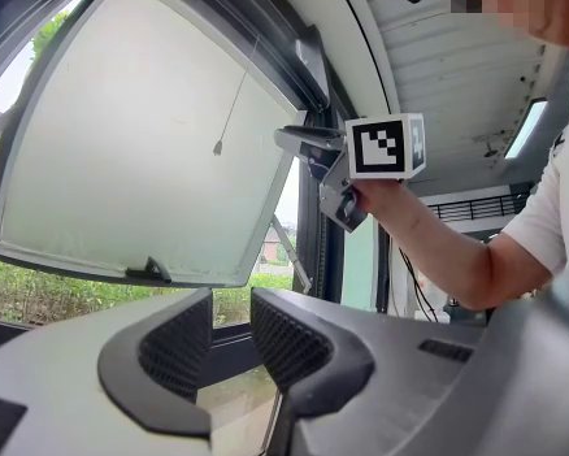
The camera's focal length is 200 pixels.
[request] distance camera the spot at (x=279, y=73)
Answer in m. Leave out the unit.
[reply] 0.556
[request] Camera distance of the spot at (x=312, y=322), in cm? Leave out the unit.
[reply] 8.1
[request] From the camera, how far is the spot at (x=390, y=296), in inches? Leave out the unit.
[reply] 111.0
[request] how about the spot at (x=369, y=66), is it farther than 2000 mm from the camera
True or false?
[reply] False.
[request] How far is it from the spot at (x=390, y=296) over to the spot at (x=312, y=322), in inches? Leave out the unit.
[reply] 129.3
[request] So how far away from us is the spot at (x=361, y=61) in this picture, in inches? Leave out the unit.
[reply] 44.9
